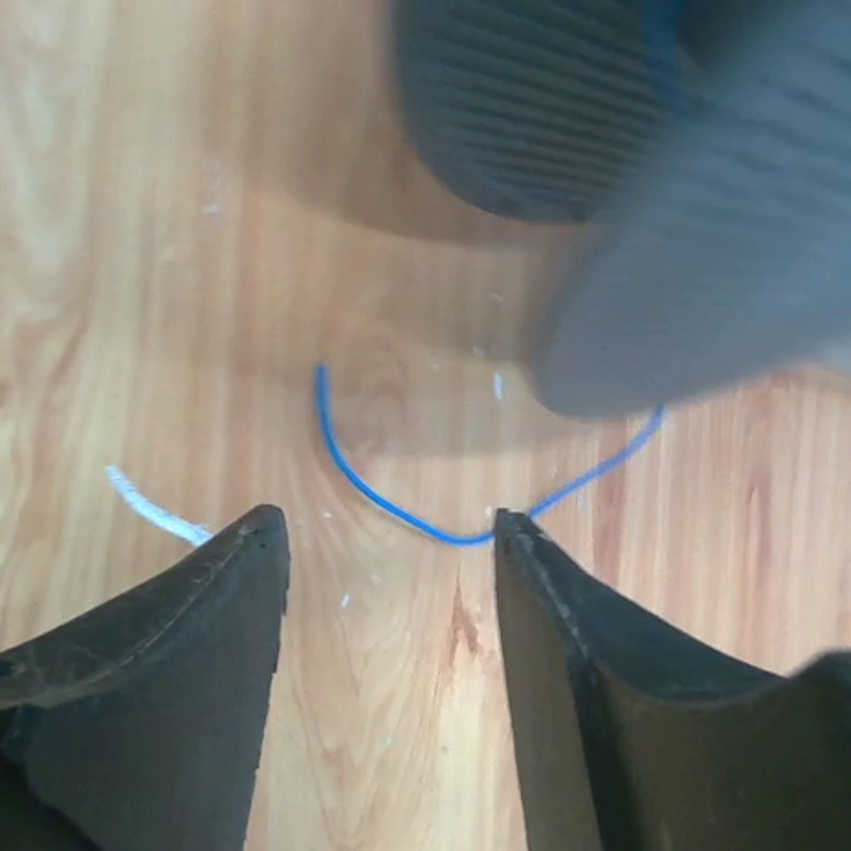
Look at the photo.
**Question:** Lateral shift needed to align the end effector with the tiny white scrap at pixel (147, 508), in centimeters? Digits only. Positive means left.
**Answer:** 5.8

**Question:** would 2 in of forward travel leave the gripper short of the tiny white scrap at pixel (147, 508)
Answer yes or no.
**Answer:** no

